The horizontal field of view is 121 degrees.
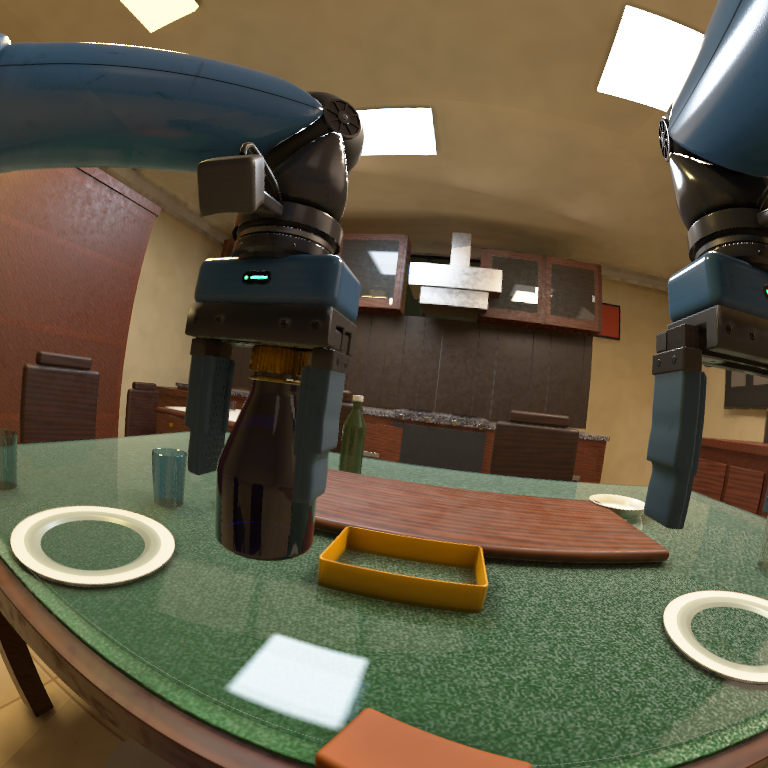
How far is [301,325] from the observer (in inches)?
7.13

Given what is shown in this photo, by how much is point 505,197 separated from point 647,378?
3.067 m

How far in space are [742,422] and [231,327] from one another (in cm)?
482.5

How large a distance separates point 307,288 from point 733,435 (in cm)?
489.2

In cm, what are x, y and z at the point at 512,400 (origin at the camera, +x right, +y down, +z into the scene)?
(136.2, 17.5, 370.4)

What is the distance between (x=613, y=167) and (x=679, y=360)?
3.234 meters

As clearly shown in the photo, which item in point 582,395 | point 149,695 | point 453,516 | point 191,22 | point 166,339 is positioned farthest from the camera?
point 166,339

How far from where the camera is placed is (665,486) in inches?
5.22

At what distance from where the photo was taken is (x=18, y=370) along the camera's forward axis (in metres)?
1.440

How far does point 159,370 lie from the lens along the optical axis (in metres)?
3.991

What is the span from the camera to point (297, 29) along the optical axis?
1377mm

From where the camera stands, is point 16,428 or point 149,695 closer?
point 149,695

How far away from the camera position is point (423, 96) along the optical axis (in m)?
1.952

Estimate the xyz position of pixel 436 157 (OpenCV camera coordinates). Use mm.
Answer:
(447, -1929, 2675)

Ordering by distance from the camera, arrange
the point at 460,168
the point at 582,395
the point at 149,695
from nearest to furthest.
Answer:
the point at 149,695
the point at 460,168
the point at 582,395

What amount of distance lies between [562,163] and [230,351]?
3.209m

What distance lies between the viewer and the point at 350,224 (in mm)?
4230

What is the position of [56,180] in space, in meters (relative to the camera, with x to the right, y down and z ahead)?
(-2.119, -1.317, 1.409)

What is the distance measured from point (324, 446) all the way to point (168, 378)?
190.90 inches

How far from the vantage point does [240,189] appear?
0.119 m

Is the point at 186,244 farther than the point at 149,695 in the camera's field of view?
Yes

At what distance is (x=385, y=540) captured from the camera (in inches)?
21.66

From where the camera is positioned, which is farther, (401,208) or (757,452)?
(401,208)
